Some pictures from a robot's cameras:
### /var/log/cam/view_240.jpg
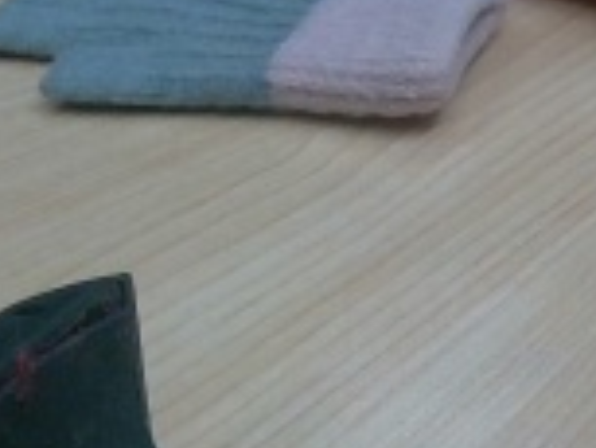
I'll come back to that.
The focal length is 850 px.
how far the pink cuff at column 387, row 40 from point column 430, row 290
9.4 cm.
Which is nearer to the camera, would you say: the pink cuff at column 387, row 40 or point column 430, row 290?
Point column 430, row 290.
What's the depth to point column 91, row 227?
21.4 cm.
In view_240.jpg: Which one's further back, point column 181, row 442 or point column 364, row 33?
Point column 364, row 33.
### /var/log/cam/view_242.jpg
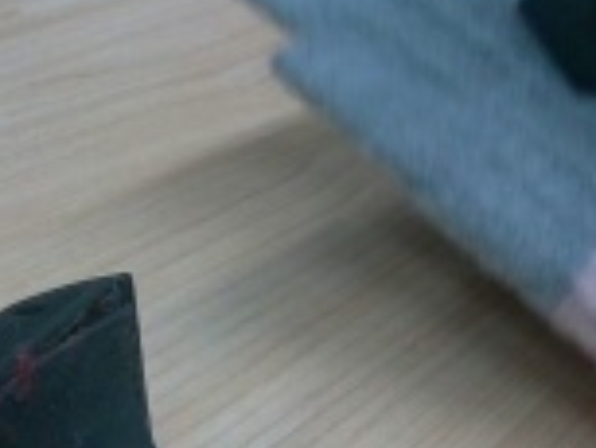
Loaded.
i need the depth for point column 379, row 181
23.2 cm.
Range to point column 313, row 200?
22.6 cm.
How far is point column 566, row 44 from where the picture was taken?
16.4 cm.
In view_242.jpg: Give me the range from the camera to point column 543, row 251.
14.3 cm.
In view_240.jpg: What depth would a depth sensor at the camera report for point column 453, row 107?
24.7 cm.
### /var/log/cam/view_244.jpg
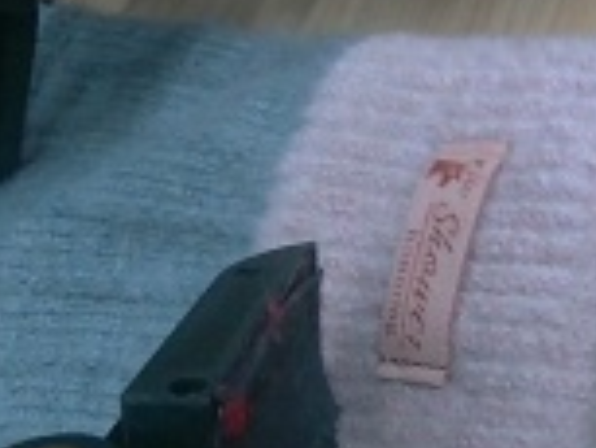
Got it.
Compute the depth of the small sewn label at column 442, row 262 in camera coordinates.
9.9 cm.
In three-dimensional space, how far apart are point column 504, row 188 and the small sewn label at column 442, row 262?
1.4 cm.
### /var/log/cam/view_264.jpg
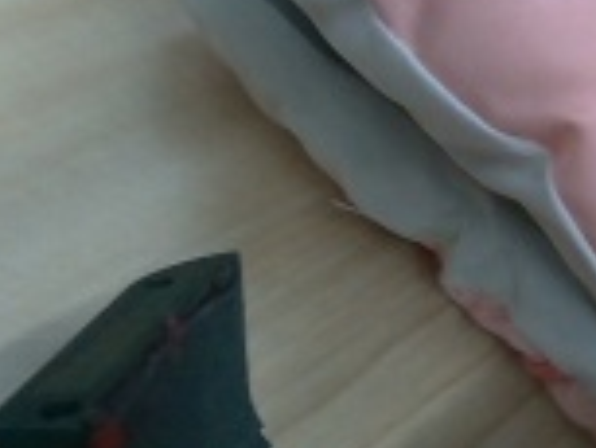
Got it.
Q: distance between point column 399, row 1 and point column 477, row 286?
3.5 cm.
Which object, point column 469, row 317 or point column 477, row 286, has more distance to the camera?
Point column 469, row 317.
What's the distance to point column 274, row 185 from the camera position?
13.3 cm.
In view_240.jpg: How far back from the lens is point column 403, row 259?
19.4 cm.
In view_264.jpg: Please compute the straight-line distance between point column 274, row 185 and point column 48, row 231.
3.2 cm.
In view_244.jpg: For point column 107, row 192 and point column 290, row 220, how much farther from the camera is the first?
3.0 cm.
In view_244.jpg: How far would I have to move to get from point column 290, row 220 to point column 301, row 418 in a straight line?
4.6 cm.
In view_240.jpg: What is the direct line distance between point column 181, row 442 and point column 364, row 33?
14.3 cm.
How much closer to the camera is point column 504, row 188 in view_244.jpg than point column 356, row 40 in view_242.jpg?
6.6 cm.
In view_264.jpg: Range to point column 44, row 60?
13.8 cm.
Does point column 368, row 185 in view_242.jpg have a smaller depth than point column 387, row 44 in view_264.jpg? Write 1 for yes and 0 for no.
0
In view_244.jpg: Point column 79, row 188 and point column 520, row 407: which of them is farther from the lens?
Point column 79, row 188.
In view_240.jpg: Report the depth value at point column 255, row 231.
20.8 cm.
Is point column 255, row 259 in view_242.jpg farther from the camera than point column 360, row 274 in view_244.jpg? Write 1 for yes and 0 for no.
1
